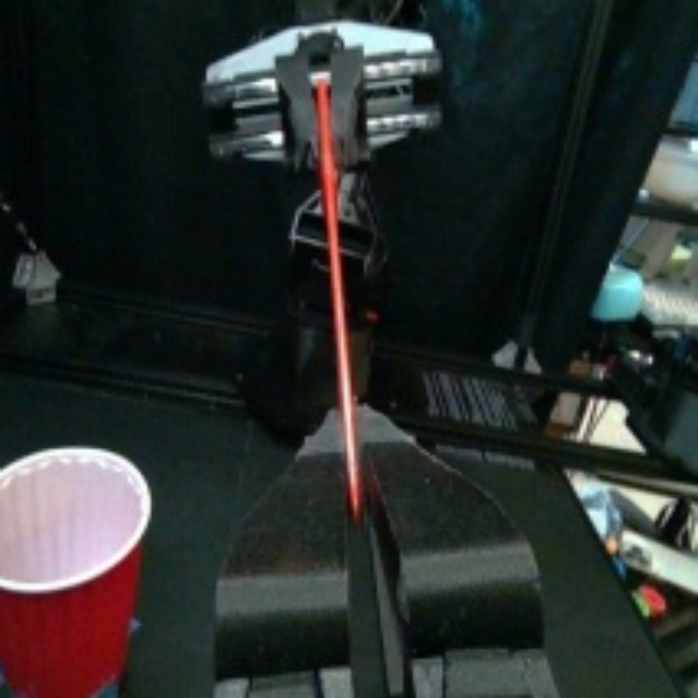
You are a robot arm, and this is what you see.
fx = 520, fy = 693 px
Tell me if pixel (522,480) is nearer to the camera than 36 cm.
No.
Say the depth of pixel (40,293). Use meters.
Somewhere near 0.75 m.
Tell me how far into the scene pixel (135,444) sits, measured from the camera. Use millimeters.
It's 546 mm away.
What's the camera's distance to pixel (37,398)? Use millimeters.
Somewhere near 571 mm.
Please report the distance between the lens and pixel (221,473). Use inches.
Roughly 21 in.
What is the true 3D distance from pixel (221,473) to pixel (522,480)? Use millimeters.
Estimated: 354 mm.
